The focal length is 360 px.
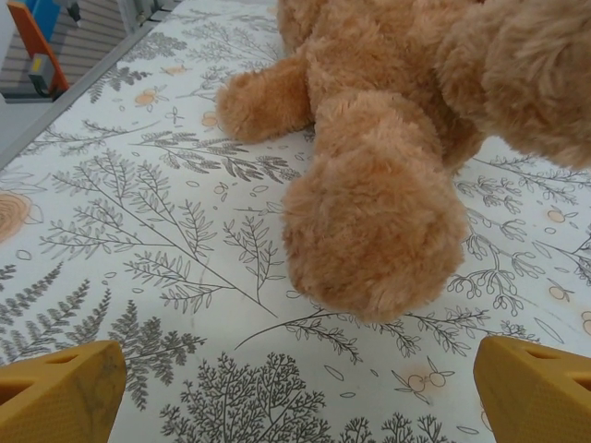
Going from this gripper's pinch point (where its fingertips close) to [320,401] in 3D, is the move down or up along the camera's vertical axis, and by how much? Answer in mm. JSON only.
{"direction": "down", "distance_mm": 35}

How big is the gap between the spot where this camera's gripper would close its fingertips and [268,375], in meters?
0.061

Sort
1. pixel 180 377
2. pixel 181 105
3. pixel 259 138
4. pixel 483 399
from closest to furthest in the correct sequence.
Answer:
pixel 483 399 < pixel 180 377 < pixel 259 138 < pixel 181 105

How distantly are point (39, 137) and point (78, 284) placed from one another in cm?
12.9

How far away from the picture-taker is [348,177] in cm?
11.1

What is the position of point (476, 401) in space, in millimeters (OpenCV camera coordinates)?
(74, 71, 143)

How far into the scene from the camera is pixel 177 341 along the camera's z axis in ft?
0.506

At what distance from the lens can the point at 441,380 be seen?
147 millimetres

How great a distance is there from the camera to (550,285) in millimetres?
178

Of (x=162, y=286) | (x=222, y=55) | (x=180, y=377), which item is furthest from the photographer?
(x=222, y=55)

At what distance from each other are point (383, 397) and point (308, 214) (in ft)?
0.274

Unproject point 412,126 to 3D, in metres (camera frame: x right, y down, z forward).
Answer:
(0.050, -0.039, 0.149)

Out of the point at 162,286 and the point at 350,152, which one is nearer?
the point at 350,152

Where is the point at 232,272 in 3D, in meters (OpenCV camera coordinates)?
(-0.029, 0.025, 0.177)

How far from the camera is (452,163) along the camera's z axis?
0.618ft

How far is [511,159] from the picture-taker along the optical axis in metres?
0.240

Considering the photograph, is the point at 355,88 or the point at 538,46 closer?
the point at 538,46

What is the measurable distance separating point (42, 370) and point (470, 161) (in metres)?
0.244

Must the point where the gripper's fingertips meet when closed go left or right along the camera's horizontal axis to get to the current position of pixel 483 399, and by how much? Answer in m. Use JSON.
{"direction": "right", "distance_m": 0.047}

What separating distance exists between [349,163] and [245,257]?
0.285 ft

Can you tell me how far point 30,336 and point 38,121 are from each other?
0.555ft

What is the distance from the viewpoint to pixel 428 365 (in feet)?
0.496

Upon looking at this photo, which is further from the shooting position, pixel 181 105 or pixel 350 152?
pixel 181 105

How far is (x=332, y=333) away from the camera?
159mm

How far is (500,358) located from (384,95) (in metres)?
0.117

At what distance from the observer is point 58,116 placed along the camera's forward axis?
0.832ft

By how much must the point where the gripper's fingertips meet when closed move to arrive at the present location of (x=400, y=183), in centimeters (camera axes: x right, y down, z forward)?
(3.1, -4.6, 1.5)
